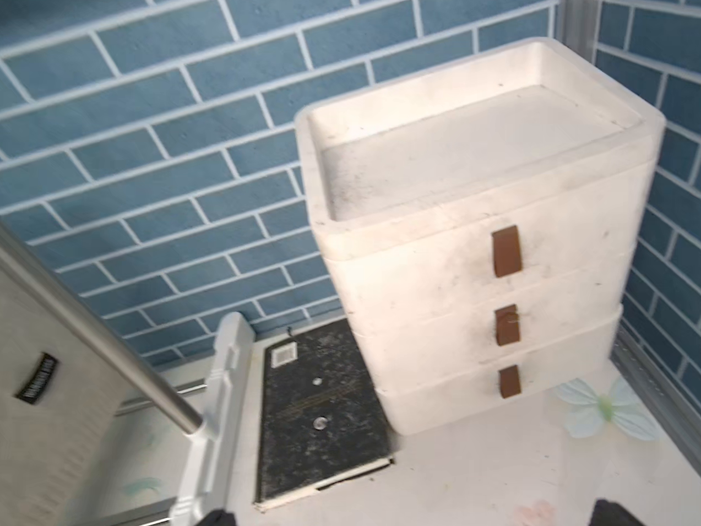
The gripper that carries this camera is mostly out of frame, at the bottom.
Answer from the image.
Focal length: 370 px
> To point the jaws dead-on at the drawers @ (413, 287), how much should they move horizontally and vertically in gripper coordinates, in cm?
Move the gripper 0.5 centimeters right and 2.9 centimeters down.
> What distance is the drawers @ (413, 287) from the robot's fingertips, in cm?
About 20.9 centimeters straight-line.
